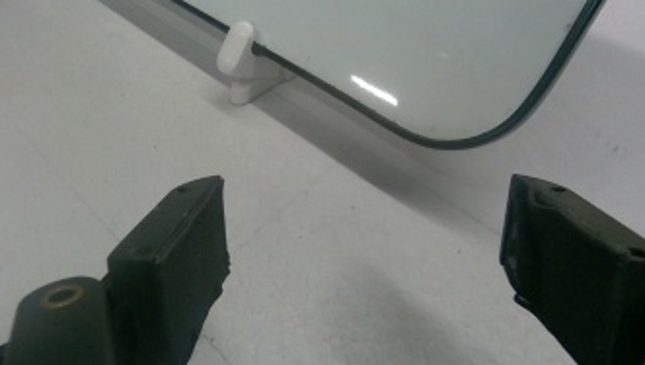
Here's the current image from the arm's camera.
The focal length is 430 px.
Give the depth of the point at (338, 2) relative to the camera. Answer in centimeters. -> 15.5 cm
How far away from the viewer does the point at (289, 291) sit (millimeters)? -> 139 mm
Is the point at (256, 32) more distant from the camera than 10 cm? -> yes
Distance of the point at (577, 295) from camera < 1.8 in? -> no
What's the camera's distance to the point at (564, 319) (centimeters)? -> 7.8 cm
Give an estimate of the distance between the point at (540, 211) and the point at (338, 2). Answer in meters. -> 0.109 m
